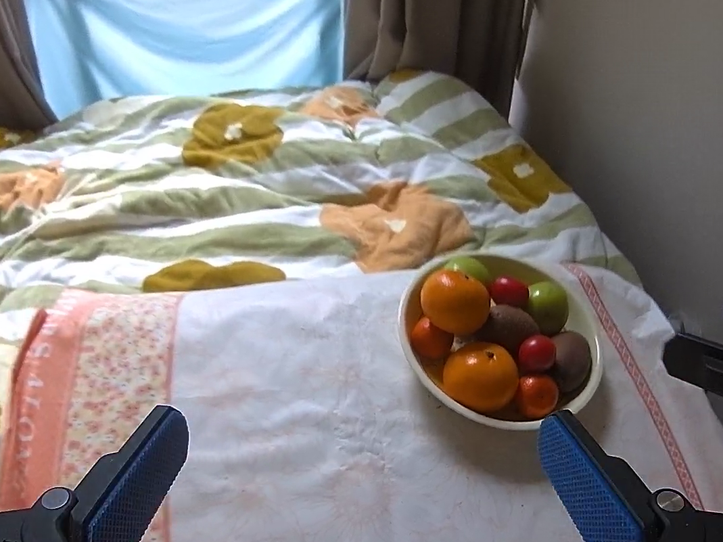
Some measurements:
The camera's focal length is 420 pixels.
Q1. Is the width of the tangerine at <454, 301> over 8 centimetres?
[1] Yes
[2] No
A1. 2

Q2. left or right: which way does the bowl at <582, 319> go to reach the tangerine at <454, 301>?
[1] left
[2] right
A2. 1

